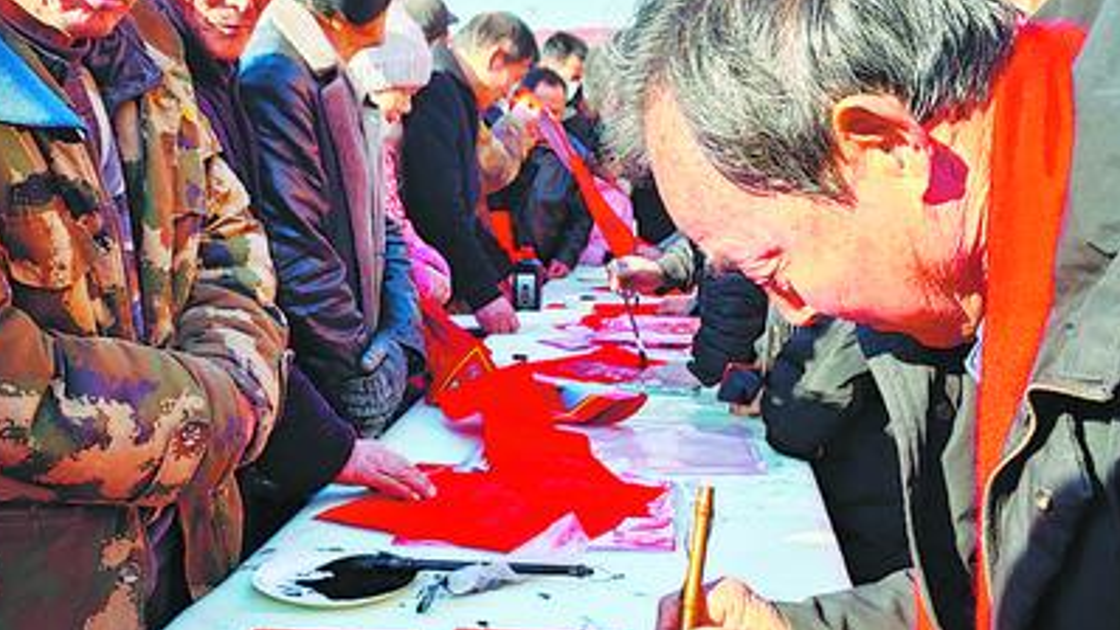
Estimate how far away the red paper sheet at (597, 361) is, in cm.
347.5
